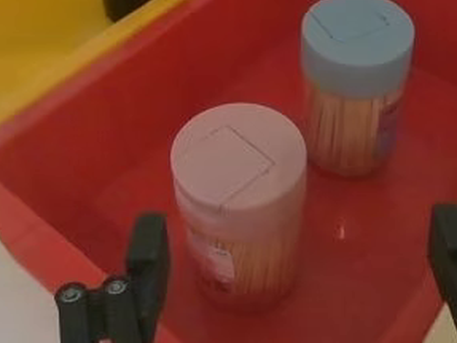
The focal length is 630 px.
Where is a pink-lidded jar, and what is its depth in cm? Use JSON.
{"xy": [238, 203], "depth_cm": 21.2}
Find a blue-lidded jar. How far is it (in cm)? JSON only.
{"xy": [357, 80], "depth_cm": 26.6}
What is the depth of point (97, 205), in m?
0.307
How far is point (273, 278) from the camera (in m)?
0.251
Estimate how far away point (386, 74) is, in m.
0.267
